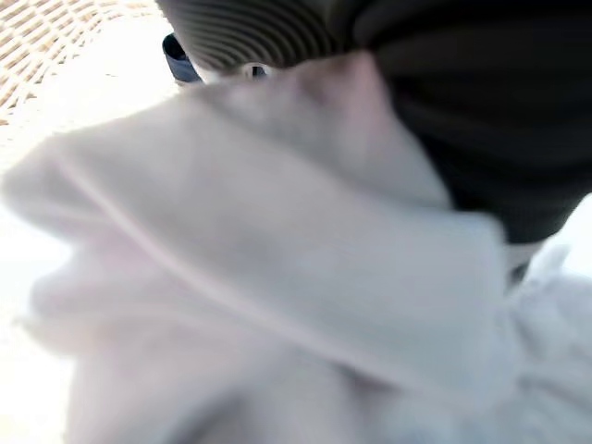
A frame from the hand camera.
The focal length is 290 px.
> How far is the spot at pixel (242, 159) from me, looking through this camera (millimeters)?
78 millimeters.
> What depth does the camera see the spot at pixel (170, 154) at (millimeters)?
82 millimeters.
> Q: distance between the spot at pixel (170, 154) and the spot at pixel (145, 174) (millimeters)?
9 millimeters.
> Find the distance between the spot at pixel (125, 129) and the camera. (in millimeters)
84 millimeters.
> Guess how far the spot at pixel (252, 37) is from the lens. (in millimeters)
66 millimeters.
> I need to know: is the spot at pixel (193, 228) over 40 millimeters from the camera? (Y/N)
Y.
